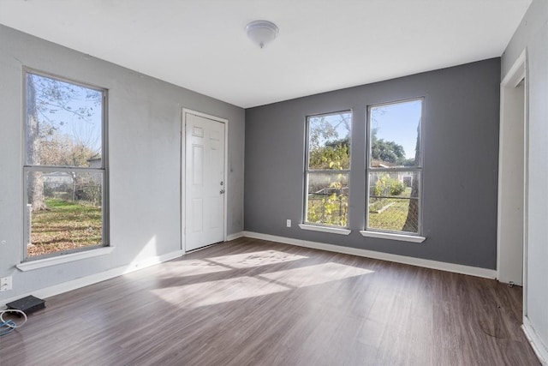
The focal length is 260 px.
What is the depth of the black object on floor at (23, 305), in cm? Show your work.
Edge pixels: (7, 308), (39, 298)
Actual size ~ 28.7 cm
Size in the image = sqrt((39 - 7)**2 + (308 - 298)**2) = 34 px
Distance = focal length * actual size / size in the image = 260 * 28.7 / 34 = 219.5 cm
